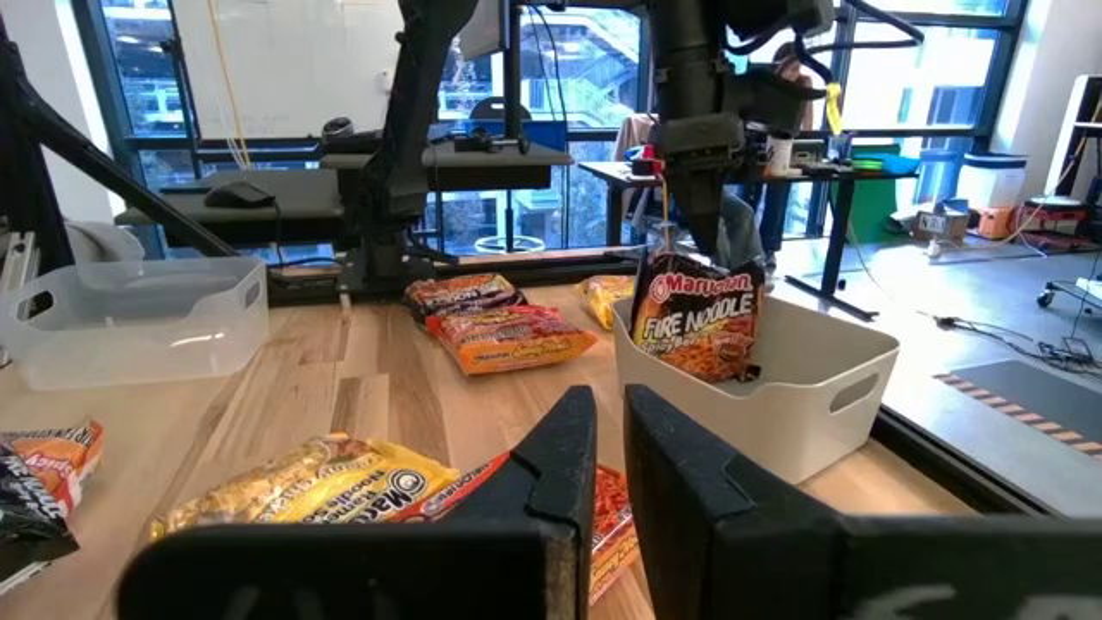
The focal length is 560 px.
The white bin located at (x=204, y=307): which way does the far-corner orange packet located at (x=513, y=336) have to move to get there, right or left?
Options: left | right
left
Relative position in the image: is the white bin located at (x=204, y=307) right or left of the yellow packet located at (x=598, y=293)?
Options: left | right
left
